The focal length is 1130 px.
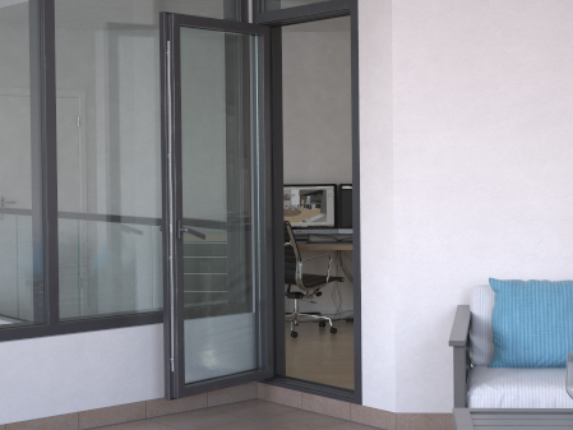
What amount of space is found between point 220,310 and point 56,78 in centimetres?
152

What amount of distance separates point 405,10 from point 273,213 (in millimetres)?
1533

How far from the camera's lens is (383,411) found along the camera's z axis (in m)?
5.78

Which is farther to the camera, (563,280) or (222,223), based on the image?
(222,223)

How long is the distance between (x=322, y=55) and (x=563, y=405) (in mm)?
6225

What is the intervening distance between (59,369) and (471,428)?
2.72 m

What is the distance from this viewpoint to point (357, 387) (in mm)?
5924

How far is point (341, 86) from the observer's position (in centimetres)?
1049

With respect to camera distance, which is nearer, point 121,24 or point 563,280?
point 563,280

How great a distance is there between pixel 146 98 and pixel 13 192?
92 centimetres

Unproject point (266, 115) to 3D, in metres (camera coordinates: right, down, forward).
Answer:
(-0.11, -0.56, 6.40)

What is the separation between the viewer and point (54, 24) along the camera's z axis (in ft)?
19.0

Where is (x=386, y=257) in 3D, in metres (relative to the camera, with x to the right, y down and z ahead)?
(0.51, 0.21, 5.72)

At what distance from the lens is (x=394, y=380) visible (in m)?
5.71

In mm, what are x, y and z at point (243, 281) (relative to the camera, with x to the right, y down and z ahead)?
(-241, 370, 6352)

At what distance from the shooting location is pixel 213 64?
6144mm

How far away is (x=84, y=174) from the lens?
594 cm

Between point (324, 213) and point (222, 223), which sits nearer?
point (222, 223)

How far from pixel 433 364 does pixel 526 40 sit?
168 cm

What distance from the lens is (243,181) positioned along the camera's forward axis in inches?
249

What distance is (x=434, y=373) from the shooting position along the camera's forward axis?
568 centimetres

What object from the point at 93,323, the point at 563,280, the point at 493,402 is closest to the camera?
the point at 493,402

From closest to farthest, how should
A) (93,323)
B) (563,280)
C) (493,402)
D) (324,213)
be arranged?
1. (493,402)
2. (563,280)
3. (93,323)
4. (324,213)
